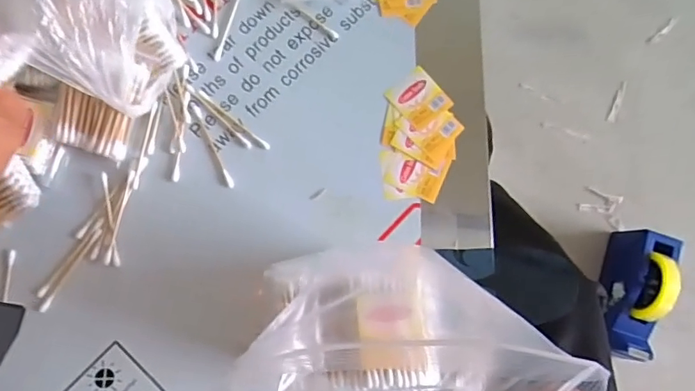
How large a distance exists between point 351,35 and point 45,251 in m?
0.29

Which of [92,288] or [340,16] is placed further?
[340,16]

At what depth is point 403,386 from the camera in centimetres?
30.5

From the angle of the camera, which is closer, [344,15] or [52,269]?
[52,269]

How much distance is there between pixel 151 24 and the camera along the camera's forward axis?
14.48 inches

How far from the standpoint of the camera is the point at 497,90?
3.053 feet

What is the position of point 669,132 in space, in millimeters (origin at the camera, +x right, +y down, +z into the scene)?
(648, -127, 1014)

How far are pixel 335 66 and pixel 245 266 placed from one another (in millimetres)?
177

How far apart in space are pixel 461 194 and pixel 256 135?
6.73 inches

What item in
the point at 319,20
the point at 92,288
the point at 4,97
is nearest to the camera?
the point at 4,97

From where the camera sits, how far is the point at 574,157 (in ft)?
2.95

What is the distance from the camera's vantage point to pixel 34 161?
372 millimetres

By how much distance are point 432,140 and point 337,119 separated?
78 mm

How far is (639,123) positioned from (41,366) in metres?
1.11

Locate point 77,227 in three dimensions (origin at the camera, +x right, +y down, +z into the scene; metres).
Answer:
(-0.204, 0.024, 0.380)

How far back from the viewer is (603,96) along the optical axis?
3.049 feet

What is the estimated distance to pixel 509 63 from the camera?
3.085 feet

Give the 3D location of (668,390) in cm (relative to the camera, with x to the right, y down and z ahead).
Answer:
(57.5, 34.8, 90.1)

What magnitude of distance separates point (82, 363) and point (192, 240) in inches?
4.62

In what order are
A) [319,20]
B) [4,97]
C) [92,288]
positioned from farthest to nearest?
[319,20], [92,288], [4,97]

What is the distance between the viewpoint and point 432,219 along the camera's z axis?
399 mm

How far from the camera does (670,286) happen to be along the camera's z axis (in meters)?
0.74
